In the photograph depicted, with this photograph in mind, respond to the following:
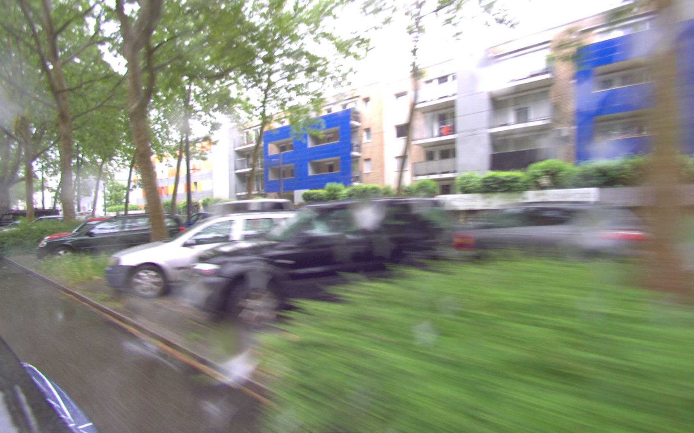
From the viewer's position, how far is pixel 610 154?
17925 mm

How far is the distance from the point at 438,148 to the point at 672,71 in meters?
26.5

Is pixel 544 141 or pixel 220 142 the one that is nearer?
pixel 544 141

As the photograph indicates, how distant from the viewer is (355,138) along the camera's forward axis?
33748 mm

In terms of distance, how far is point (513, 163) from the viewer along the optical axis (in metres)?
20.6

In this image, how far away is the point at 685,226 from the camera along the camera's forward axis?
3049 millimetres

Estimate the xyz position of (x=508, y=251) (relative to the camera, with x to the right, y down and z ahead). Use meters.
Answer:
(3.82, 0.81, 8.28)

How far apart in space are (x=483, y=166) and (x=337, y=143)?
13776mm

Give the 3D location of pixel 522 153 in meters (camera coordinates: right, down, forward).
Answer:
(11.59, -3.87, 23.18)

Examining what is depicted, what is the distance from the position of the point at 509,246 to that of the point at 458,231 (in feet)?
8.52

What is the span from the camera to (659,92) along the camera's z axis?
3263mm

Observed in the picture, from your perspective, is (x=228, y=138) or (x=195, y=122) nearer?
(x=195, y=122)

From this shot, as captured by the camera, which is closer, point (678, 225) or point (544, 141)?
point (678, 225)

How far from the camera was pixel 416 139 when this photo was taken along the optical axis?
3005 cm

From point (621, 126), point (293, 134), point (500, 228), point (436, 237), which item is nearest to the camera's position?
point (436, 237)

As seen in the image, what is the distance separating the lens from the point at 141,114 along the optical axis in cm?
979

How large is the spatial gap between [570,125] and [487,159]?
5.17m

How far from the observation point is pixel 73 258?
7524mm

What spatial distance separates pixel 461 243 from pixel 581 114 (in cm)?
2057

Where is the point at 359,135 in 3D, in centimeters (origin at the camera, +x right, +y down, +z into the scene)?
(167, -733, 3383)

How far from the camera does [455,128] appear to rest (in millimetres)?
26225

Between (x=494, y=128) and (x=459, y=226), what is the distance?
74.4ft

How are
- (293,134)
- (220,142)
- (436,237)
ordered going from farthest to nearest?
(220,142) → (293,134) → (436,237)
